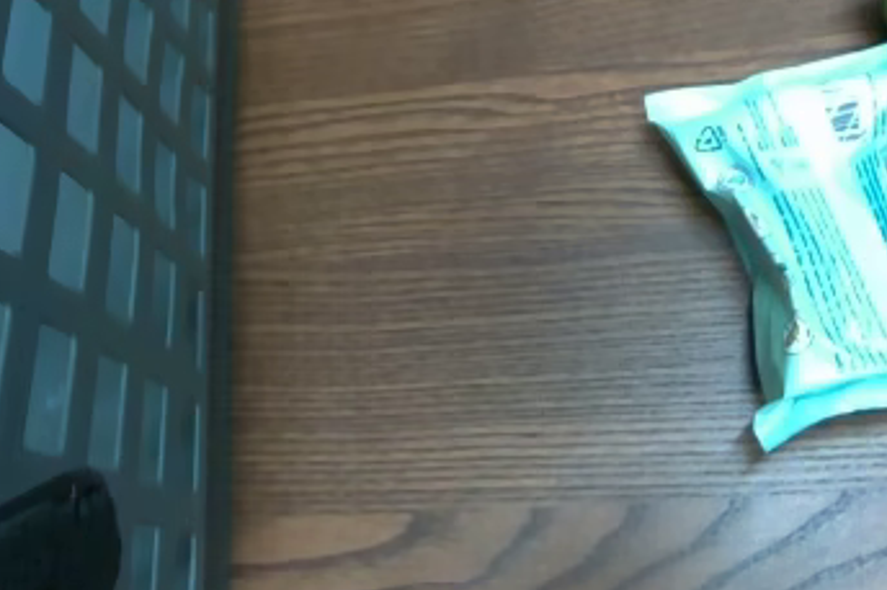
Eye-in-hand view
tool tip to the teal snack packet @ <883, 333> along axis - 12.7 cm
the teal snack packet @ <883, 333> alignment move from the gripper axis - right: 9.7 cm, down: 6.0 cm
